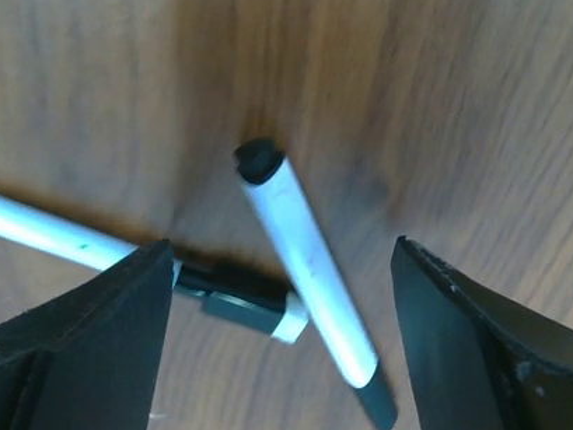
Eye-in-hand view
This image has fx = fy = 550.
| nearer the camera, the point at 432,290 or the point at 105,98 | The point at 432,290 |
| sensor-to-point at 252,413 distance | 21.5 cm |
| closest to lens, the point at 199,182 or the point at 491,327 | The point at 491,327 |
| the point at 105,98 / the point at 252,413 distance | 13.6 cm |
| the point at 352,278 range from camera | 17.0 cm |
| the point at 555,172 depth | 14.5 cm |
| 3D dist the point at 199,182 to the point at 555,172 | 9.5 cm |
